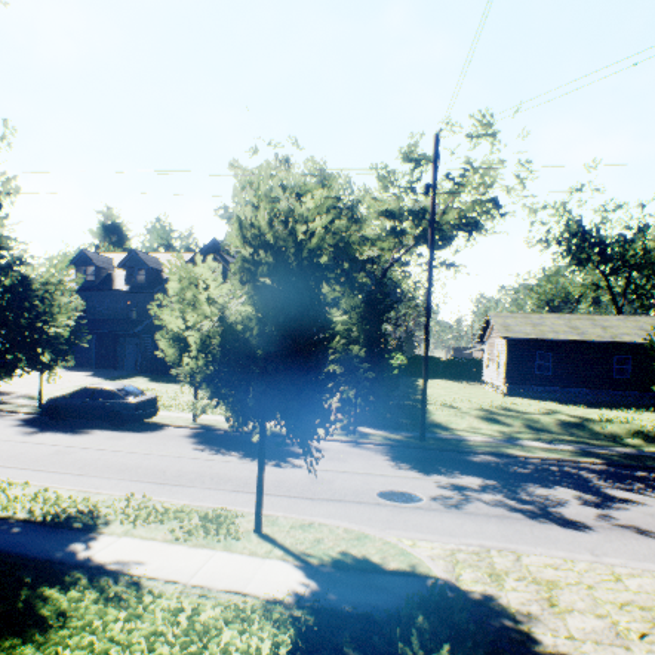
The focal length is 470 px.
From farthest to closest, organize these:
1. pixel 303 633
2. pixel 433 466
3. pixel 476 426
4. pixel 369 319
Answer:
pixel 476 426 > pixel 369 319 > pixel 433 466 > pixel 303 633

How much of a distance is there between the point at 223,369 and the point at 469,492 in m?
7.85

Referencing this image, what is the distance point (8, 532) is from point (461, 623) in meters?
7.43

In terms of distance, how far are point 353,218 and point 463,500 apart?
48.4ft

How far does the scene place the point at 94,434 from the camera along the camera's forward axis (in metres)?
16.8

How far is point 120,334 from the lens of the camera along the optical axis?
1588 inches

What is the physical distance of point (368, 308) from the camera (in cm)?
1958

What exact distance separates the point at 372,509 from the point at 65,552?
6125mm

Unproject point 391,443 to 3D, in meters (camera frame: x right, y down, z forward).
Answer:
(2.38, 4.42, 17.86)

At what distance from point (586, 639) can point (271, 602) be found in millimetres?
3971

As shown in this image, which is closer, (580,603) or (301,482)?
(580,603)

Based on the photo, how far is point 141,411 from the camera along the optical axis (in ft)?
61.5

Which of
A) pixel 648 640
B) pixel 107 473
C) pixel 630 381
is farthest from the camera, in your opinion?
pixel 630 381

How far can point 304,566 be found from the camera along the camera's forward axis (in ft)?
23.6

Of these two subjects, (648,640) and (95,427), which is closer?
(648,640)

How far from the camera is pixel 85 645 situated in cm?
470

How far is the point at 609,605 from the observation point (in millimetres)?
6757

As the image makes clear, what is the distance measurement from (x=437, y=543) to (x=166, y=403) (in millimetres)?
20713

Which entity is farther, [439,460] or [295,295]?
[439,460]

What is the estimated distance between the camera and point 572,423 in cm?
2386

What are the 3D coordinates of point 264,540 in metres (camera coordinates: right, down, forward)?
(-1.13, 3.76, 8.12)

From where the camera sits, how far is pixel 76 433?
1689 centimetres

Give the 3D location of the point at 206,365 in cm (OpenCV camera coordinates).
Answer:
(-196, 62, 750)
